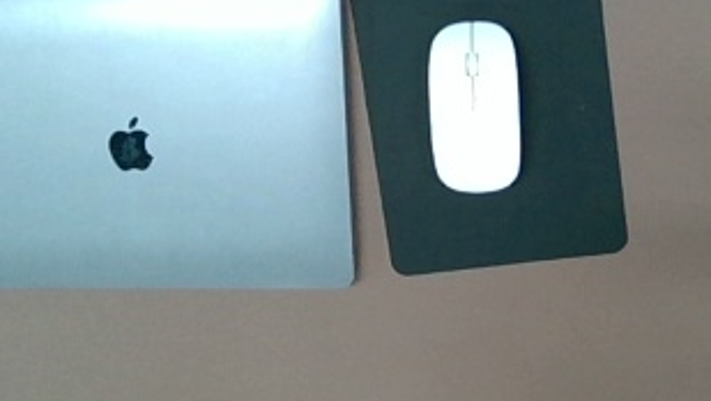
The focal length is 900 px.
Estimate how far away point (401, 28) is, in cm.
59.3
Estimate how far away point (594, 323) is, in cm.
62.3
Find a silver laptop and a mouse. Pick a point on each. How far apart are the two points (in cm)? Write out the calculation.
Silver laptop: pixel (123, 134), depth ≈ 61.0 cm
Mouse: pixel (470, 54), depth ≈ 57.5 cm
Offset in the image plane ≈ 24.4 cm
Depth offset = 61.0 − 57.5 = 3.5 cm
Straight-line distance = √(offset in the image plane² + depth offset²) = √(24.4² + 3.5²) = 24.6 cm
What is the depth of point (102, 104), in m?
0.607
